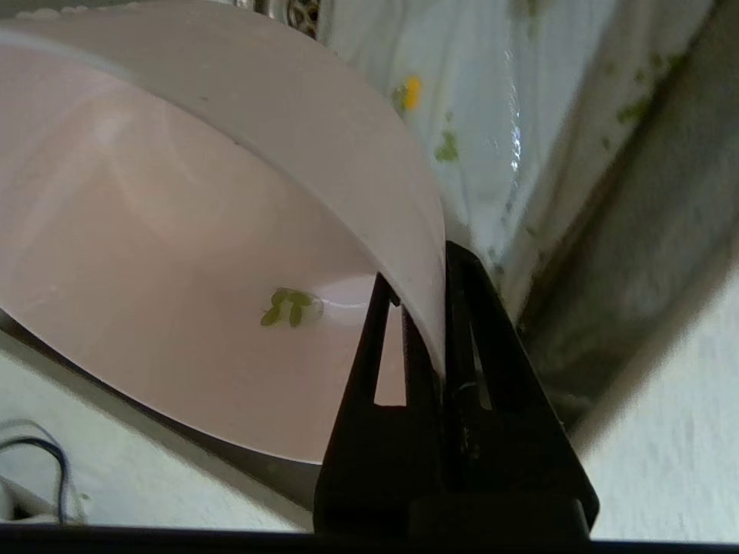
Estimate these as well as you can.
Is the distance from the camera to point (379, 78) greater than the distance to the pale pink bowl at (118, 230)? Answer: yes
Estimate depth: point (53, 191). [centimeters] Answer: Around 15.1 cm.
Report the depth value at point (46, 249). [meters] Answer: 0.153 m.
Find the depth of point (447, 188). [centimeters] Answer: It's roughly 38.2 cm from the lens.
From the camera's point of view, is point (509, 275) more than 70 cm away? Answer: no
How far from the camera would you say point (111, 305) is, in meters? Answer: The depth is 0.168 m.
